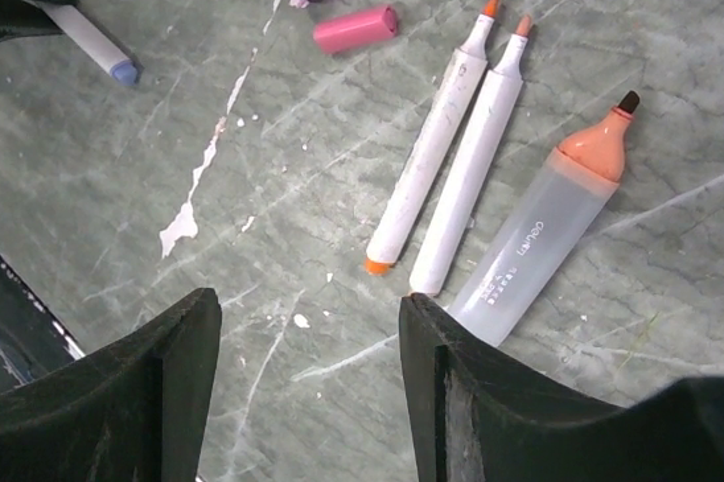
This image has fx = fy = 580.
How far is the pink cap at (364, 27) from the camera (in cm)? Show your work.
Actual size: about 3.2 cm
Edges: (316, 40), (396, 19)
Size in pixels = sqrt((396 - 316)^2 + (40 - 19)^2) = 83 px
Depth = focal length * actual size / size in pixels = 580 * 3.2 / 83 = 22.4 cm
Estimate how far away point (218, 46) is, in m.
0.26
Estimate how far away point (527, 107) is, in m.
0.20
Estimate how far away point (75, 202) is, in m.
0.34
